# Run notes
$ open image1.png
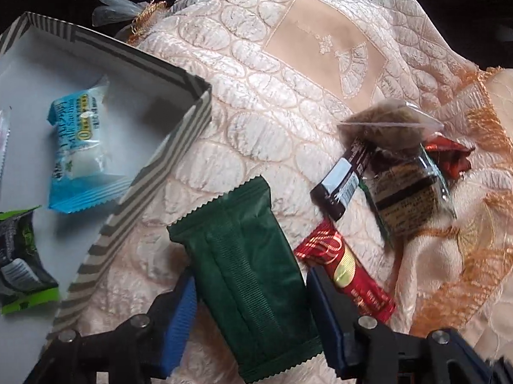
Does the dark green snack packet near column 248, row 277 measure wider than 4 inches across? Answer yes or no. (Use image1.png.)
No.
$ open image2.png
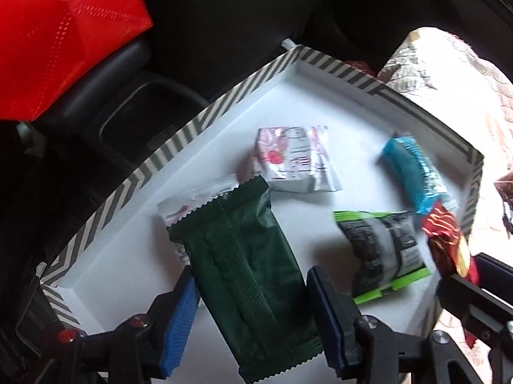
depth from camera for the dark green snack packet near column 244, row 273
4.3 inches.
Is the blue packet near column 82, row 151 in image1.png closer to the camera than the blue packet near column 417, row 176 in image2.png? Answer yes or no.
Yes.
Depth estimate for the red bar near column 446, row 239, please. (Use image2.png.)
3.8 inches.
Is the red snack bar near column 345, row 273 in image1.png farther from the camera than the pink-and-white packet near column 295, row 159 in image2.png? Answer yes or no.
No.
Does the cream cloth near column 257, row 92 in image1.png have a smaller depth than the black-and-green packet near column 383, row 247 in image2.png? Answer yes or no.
No.
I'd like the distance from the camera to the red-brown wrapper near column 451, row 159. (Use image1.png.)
6.6 inches.
